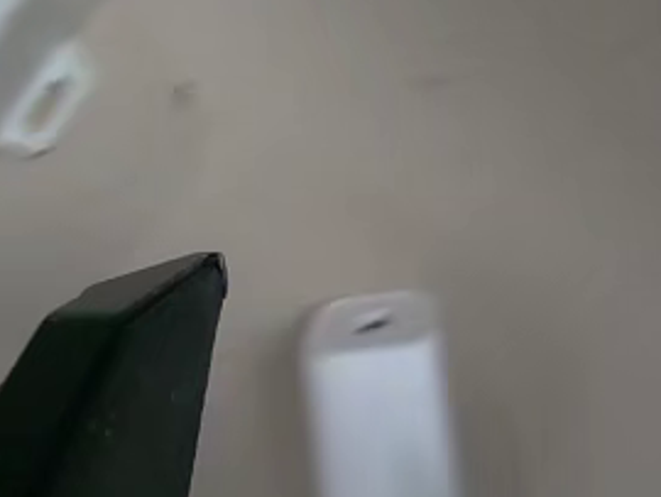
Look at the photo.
Measured from the camera, the white charger at column 385, row 449 is 167mm away.
A straight line from the spot at pixel column 341, row 483 to the white charger at column 385, row 449 would be 10mm long.
In this image, the depth of the spot at pixel column 341, row 483 is roughly 168mm.
Of the spot at pixel column 385, row 243 and the spot at pixel column 319, row 383, the camera is farther from the spot at pixel column 385, row 243.
Along the camera's viewing axis, the spot at pixel column 510, row 429 is 196mm out.
From the lens, the spot at pixel column 351, row 417 is about 166mm away.
